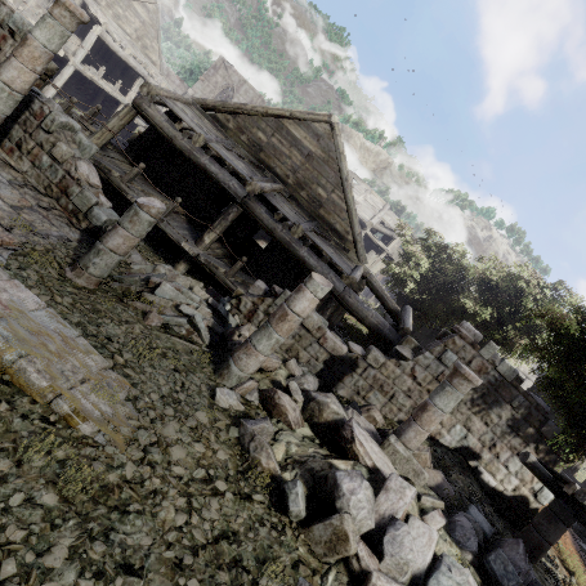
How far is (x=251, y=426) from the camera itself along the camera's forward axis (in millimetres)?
6803

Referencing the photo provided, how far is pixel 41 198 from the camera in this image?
1068 centimetres

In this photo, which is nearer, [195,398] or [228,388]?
[195,398]

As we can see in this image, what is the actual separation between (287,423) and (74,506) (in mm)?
3987

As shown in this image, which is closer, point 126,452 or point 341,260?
point 126,452

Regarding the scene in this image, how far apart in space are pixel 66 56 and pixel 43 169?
16.8m

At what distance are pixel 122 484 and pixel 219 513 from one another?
48.7 inches

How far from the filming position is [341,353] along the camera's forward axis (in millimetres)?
10576

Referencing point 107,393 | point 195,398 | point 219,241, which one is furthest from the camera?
point 219,241

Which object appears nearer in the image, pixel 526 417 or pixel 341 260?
pixel 526 417

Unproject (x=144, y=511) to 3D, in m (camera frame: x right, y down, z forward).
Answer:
(-1.61, 2.43, 4.77)

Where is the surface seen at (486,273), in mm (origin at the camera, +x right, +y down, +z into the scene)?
(11379, -1123, 23068)

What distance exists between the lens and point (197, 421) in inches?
259

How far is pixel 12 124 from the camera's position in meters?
11.1

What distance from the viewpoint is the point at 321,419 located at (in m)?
8.02

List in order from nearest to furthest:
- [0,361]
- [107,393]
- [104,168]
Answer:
[0,361], [107,393], [104,168]

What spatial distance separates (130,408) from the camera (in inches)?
237

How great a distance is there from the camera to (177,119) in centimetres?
1533

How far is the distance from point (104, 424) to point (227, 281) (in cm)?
780

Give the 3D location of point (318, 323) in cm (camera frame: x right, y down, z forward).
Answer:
(71, 79, 1049)

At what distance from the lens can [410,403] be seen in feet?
34.9

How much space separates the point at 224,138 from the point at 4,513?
13358 millimetres

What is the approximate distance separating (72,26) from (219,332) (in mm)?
6588
